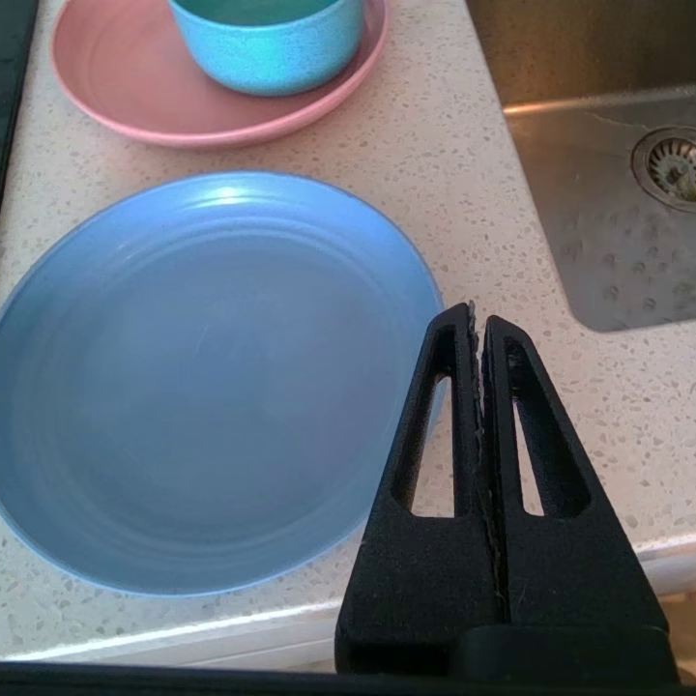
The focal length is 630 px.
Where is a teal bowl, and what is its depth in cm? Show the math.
Location: (274, 46)
Edge pixels: (188, 48), (356, 48)
Apparent size = 356 - 188 = 168 px
Real size ~ 9.4 cm
Depth = focal length * real size / apparent size = 630 * 9.4 / 168 = 35.2 cm
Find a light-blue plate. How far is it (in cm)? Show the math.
Location: (200, 354)
Edge pixels: (118, 589), (267, 172)
Apparent size = sqrt((267 - 118)**2 + (589 - 172)**2) = 443 px
Real size ~ 20.4 cm
Depth = focal length * real size / apparent size = 630 * 20.4 / 443 = 29.0 cm
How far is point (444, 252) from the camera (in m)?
0.332
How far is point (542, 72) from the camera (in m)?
0.645
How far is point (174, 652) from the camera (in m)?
0.262
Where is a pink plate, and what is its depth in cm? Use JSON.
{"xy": [131, 78], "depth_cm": 38.7}
